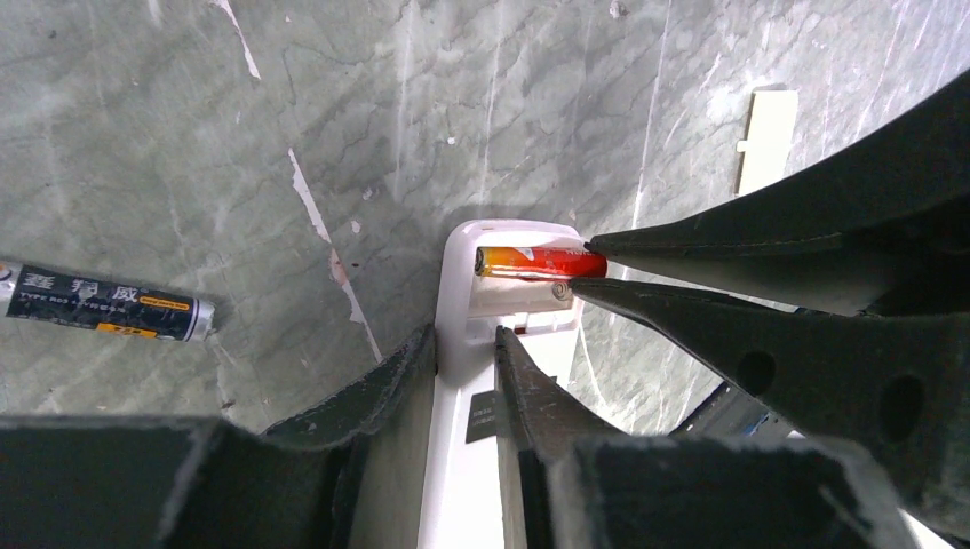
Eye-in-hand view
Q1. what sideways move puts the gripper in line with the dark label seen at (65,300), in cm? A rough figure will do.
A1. left 7 cm

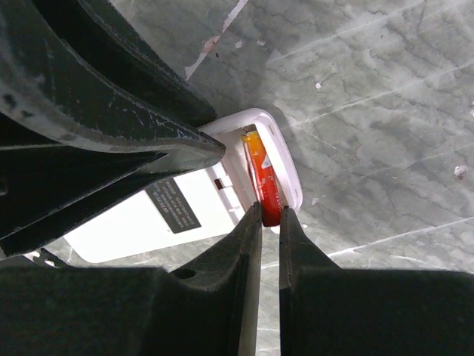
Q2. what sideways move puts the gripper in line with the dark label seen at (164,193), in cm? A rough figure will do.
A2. left 5 cm

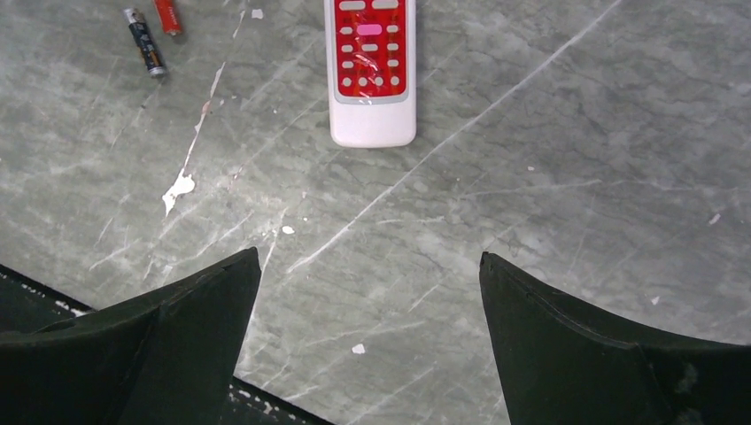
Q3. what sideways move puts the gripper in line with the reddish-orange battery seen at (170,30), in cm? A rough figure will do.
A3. left 13 cm

